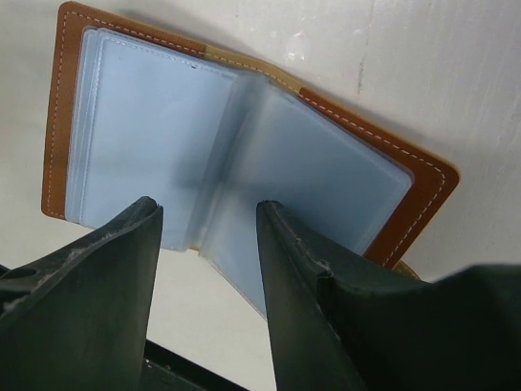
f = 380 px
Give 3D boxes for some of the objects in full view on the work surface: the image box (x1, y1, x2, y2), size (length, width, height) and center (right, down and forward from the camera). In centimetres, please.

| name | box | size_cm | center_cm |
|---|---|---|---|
| brown leather wallet | [42, 2, 459, 268] | [15.5, 10.1, 3.5] | [-1.8, -0.6, 15.4] |

